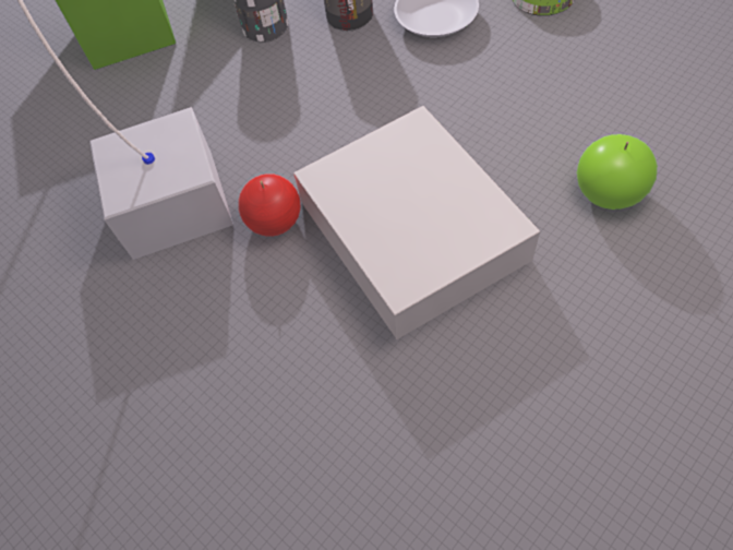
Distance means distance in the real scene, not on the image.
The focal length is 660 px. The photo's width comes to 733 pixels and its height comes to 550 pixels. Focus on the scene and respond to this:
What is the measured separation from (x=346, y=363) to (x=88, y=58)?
1.897 ft

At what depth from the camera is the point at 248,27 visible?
0.892 metres

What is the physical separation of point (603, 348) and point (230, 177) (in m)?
0.461

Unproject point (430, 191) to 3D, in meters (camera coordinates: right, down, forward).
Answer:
(0.066, -0.087, 0.691)

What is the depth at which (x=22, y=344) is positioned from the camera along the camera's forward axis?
70.3cm

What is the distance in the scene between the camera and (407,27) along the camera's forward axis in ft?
2.847

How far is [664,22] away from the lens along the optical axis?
865 millimetres

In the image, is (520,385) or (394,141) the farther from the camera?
(394,141)

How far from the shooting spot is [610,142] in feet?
2.254

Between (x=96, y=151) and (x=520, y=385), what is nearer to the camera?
(x=520, y=385)

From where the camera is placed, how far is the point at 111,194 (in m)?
0.690

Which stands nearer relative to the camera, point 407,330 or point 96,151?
point 407,330

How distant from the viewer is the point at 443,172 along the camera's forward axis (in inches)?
27.65

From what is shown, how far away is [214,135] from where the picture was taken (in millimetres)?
833

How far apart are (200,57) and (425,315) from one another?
0.512 meters

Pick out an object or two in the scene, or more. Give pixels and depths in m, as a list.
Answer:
- box (415, 219): 0.675 m
- bowl (435, 15): 0.904 m

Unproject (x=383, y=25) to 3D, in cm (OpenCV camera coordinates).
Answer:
(2.3, -34.2, 90.9)

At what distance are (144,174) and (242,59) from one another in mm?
281
